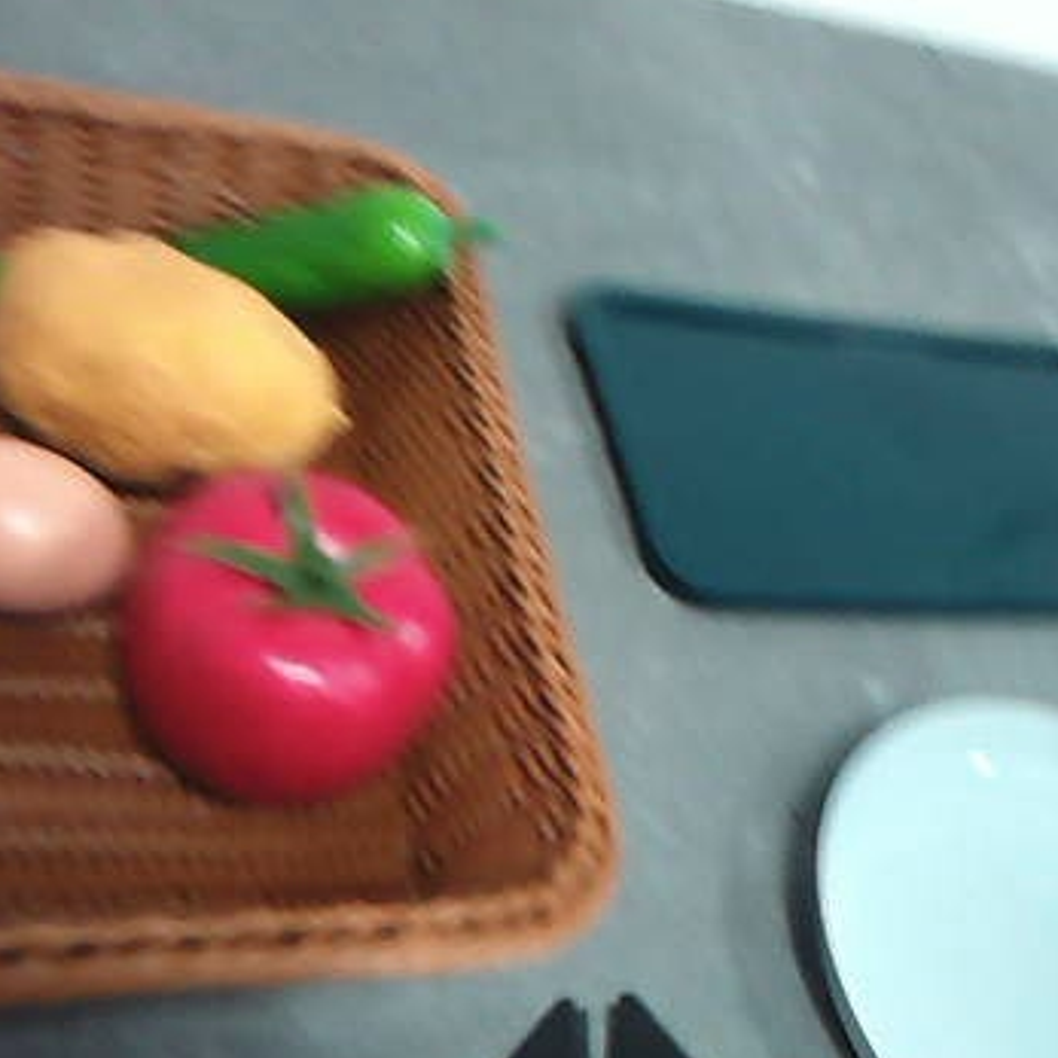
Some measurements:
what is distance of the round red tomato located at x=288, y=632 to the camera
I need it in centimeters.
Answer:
31.0
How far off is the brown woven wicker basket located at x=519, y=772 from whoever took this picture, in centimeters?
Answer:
34.7
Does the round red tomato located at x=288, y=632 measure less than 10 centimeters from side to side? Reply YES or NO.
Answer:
YES
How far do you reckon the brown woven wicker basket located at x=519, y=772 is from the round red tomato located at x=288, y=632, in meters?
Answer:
0.070
